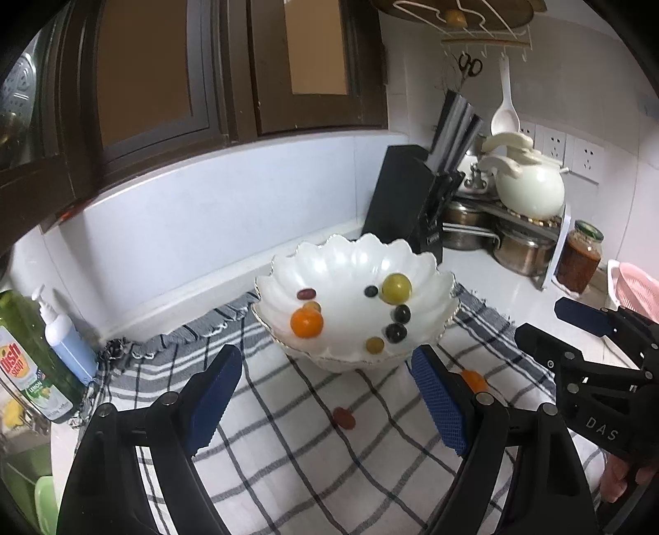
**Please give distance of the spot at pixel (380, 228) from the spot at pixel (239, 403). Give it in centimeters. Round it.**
38cm

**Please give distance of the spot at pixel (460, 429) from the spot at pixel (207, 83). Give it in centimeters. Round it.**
59cm

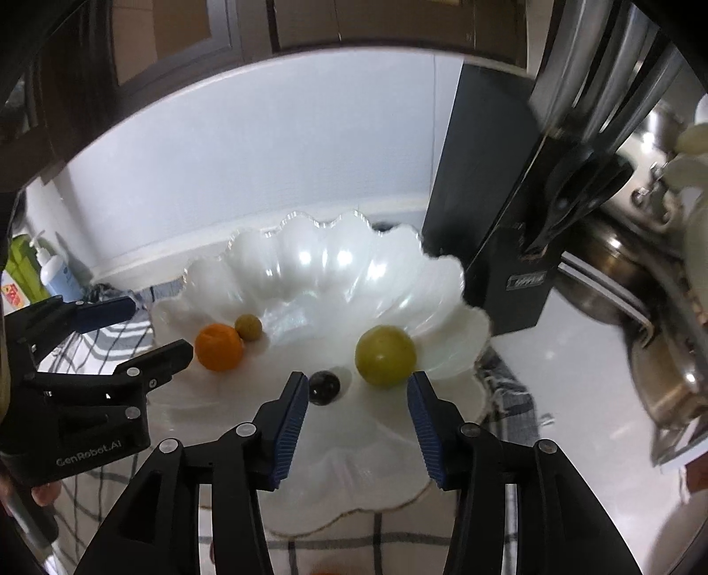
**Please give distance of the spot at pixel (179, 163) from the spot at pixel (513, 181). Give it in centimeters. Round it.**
33cm

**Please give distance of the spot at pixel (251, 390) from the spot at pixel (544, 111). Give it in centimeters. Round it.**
28cm

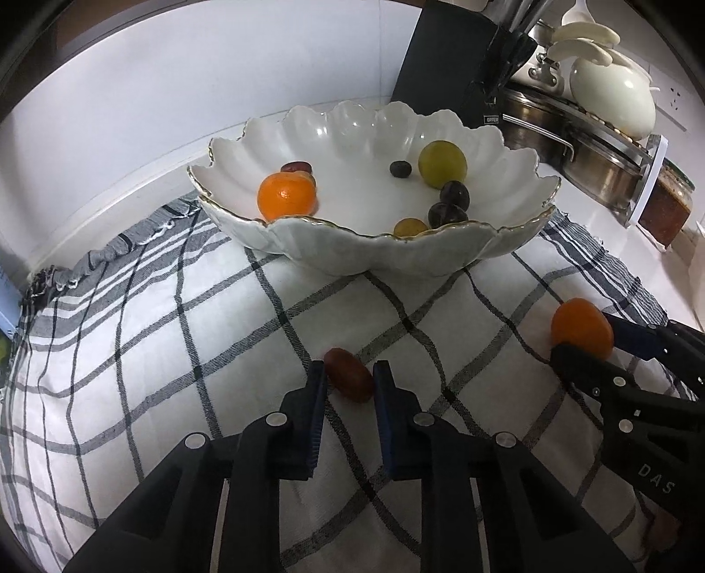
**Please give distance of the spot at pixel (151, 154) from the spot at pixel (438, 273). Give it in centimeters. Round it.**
32cm

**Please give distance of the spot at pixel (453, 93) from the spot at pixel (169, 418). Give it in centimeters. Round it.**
39cm

